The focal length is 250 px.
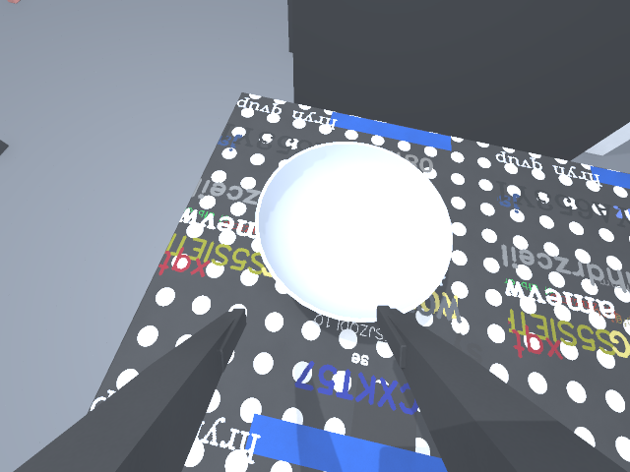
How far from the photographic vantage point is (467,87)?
585mm

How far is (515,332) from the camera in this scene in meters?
0.242

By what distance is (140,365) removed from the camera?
0.212 metres

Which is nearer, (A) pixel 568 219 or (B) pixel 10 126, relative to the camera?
(A) pixel 568 219

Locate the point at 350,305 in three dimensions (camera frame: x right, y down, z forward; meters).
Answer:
(0.031, 0.061, 0.217)

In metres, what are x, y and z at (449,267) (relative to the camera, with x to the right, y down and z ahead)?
(0.143, 0.034, 0.264)

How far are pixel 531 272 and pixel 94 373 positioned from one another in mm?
1223

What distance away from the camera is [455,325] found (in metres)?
0.241

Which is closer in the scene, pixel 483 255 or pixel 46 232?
pixel 483 255

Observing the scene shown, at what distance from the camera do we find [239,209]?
0.901ft

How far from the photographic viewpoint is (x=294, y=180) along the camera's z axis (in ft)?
0.843

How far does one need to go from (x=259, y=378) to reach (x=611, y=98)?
88.1 centimetres

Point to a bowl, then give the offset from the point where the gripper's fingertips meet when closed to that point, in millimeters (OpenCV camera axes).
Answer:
(353, 231), offset (44, -49, 131)

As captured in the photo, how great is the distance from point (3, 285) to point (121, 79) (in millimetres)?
1161

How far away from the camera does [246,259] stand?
0.832ft

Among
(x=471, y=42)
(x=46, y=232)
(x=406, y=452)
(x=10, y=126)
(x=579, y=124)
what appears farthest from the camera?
(x=10, y=126)

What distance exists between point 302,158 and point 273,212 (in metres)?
0.063

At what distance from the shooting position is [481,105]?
24.31 inches
